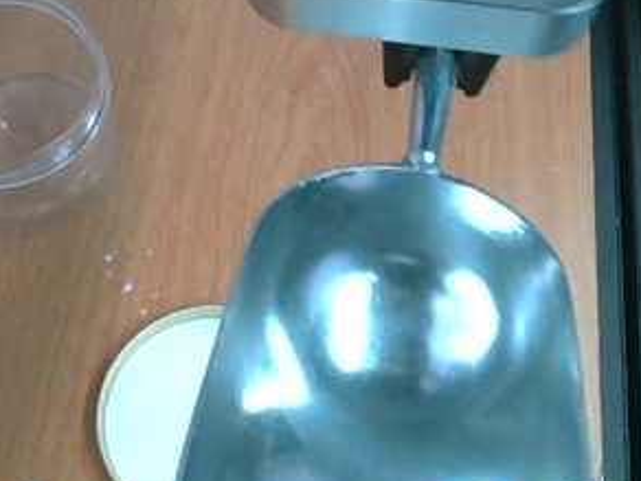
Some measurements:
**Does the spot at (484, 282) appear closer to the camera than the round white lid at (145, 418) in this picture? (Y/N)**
Y

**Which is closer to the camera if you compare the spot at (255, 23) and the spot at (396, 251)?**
the spot at (396, 251)

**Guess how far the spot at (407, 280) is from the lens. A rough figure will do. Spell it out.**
seven inches

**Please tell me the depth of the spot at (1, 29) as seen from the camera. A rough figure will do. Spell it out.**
fourteen inches

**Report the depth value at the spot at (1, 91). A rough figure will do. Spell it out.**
fifteen inches

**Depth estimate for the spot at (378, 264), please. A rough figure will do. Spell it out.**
seven inches

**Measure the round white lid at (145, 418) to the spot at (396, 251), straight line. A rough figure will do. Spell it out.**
seven inches

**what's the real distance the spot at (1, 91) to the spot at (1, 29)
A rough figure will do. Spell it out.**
one inch

